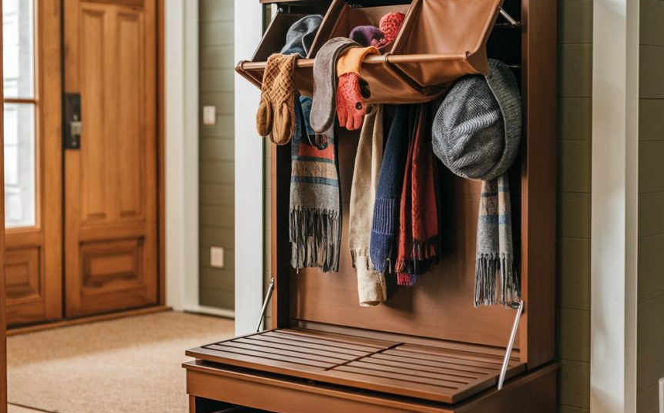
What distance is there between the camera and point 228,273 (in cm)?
540

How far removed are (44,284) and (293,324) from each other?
259cm

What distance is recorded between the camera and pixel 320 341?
2.75 meters

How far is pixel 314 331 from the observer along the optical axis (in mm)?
2894

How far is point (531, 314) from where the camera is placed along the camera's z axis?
2.49m

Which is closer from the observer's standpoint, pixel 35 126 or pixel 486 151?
pixel 486 151

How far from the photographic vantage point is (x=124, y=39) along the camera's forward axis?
212 inches

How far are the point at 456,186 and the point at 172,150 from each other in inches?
124

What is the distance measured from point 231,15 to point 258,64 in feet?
8.87

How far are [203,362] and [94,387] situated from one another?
159cm

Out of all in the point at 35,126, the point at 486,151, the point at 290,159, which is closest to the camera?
the point at 486,151

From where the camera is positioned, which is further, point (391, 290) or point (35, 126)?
point (35, 126)

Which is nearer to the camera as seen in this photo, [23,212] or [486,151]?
[486,151]

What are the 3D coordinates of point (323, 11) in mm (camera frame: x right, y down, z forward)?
(-22, -537, 2842)

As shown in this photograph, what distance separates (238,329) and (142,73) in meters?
2.63

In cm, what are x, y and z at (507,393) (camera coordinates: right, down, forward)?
(40, 43, 237)

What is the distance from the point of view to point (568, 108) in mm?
2580

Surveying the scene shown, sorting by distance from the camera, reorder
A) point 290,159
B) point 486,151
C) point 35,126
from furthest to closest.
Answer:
1. point 35,126
2. point 290,159
3. point 486,151

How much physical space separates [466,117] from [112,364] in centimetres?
255

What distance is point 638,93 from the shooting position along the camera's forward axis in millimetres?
2524

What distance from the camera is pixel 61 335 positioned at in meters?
4.98

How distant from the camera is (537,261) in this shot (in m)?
2.51

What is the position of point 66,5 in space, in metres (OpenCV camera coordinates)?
(-1.32, -1.00, 5.12)
